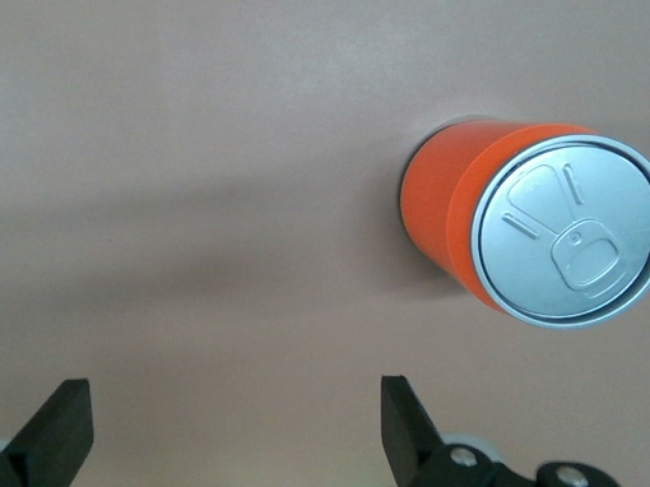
Left or right of the gripper: the grey pull-tab lid at [571, 228]? Answer in a sentence.
In the photo, the grey pull-tab lid at [571, 228] is found to the right of the gripper.
Project the fingertip-to-grey pull-tab lid at [571, 228] vector onto the approach axis: how long is it? No need to be exact. Answer in a sentence.
Projected onto the approach axis, the distance from the fingertips to the grey pull-tab lid at [571, 228] comes to 238 mm.
how far up or down should you move the gripper, in its own frame, to line up on the grey pull-tab lid at [571, 228]? No need to be exact. Answer in a sentence.
In the eye-in-hand camera, the up/down gap between the gripper's aim and the grey pull-tab lid at [571, 228] is 12 mm up.
